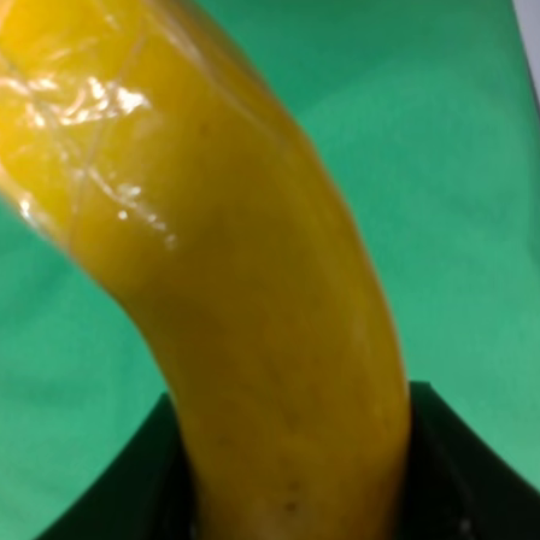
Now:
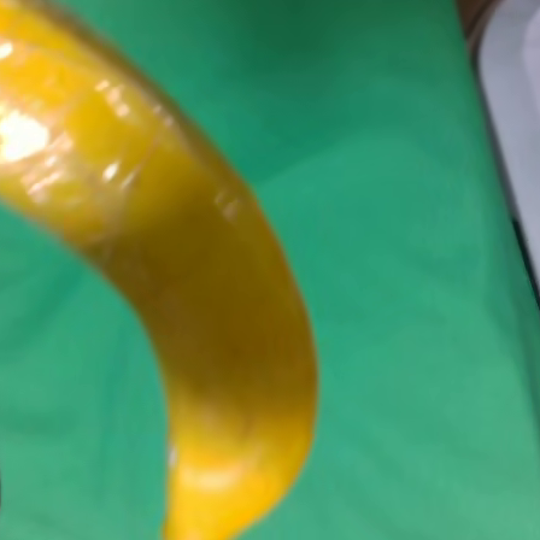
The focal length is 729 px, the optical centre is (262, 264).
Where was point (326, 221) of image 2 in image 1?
[351, 162]
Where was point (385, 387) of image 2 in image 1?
[418, 340]
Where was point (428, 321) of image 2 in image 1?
[464, 268]
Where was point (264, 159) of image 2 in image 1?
[281, 96]
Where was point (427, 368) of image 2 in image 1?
[463, 318]
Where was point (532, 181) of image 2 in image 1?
out of view
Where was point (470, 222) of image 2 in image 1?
[510, 158]
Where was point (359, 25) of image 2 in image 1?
out of view
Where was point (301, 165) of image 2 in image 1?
[323, 101]
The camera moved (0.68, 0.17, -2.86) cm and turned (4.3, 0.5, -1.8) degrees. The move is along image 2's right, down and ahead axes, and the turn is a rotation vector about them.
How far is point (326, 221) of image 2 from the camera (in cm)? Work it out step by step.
Match in image 1: (351, 162)
Lens distortion: small
Without the rotation = (351, 162) rotated by (-4.3, -0.5, 1.8) degrees = (346, 220)
Shift in x = 346 - 326 = 20 px
Pixels from centre = 346 - 262 = 84 px
Depth = (focal length · move right - pixels from centre · move ahead) / shift = (729 · 0.68 - 84 · (-2.86)) / 20 = (495.72 - (-240.24)) / 20 = 735.96 / 20 = 36.8 cm
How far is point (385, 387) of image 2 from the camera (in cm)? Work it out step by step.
Match in image 1: (418, 340)
Lens distortion: small
Without the rotation = (418, 340) rotated by (-4.3, -0.5, 1.8) degrees = (410, 400)
Shift in x = 410 - 385 = 25 px
Pixels from centre = 410 - 262 = 148 px
Depth = (focal length · move right - pixels from centre · move ahead) / shift = (729 · 0.68 - 148 · (-2.86)) / 25 = (495.72 - (-423.28)) / 25 = 919 / 25 = 36.8 cm
